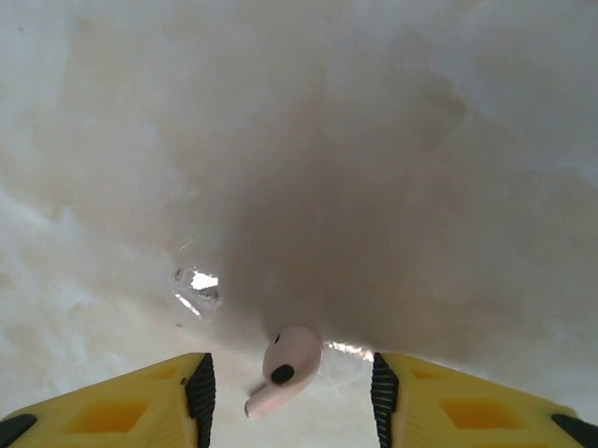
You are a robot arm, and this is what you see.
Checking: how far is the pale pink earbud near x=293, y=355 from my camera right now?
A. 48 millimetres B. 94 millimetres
B. 94 millimetres
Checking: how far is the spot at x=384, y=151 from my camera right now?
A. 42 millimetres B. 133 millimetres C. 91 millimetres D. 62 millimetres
C. 91 millimetres
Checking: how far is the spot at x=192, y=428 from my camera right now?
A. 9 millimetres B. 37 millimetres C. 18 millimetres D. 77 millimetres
D. 77 millimetres
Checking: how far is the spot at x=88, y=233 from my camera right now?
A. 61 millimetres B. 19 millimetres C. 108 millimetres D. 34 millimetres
C. 108 millimetres
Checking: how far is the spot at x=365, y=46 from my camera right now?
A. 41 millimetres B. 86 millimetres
B. 86 millimetres
